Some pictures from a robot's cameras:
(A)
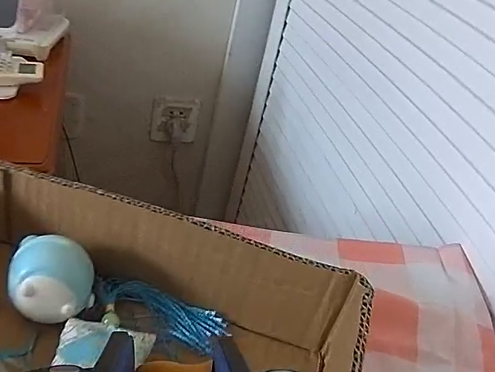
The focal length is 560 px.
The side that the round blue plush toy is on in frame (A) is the left.
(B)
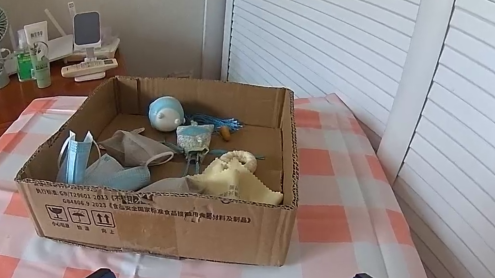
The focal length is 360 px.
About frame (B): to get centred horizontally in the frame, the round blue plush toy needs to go right.
